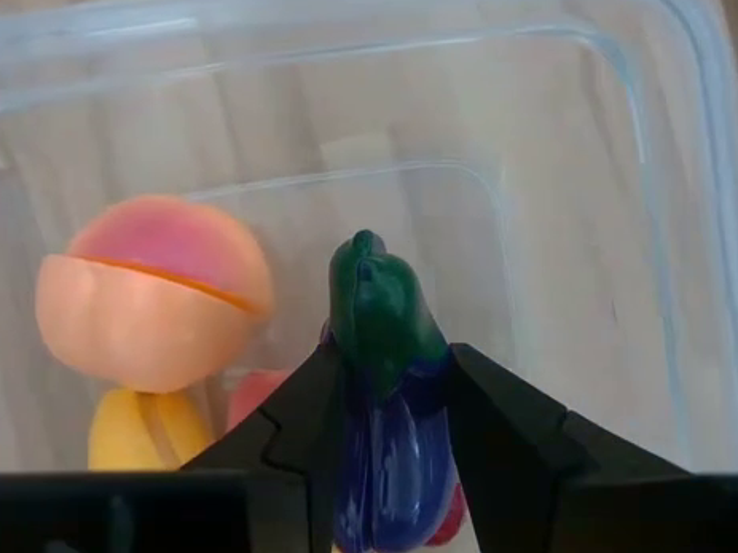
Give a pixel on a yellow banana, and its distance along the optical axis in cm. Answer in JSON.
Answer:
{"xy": [144, 432], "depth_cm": 13.5}

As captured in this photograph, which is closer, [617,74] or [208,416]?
[208,416]

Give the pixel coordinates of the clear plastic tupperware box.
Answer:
(327,82)

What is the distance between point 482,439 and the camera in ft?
0.28

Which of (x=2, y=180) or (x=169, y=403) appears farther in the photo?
(x=2, y=180)

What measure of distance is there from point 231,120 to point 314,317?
6.9 centimetres

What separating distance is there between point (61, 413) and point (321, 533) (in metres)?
0.13

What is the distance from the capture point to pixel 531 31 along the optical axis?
17.0 cm

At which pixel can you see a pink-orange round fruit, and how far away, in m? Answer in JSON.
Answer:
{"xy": [152, 289], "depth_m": 0.117}

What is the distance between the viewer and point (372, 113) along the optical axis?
0.17 meters

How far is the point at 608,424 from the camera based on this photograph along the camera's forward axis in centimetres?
16.9

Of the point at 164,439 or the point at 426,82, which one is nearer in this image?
the point at 164,439

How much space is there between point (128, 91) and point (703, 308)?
0.20 m

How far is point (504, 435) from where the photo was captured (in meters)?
0.08

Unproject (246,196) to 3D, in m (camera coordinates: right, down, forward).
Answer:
(-0.040, -0.026, 0.165)

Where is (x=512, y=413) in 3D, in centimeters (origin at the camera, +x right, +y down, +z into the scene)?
(2.1, 2.0, 7.6)

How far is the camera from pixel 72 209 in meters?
0.16

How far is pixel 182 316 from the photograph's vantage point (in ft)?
0.40

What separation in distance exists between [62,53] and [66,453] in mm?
130

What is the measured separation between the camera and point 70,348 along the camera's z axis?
121 millimetres
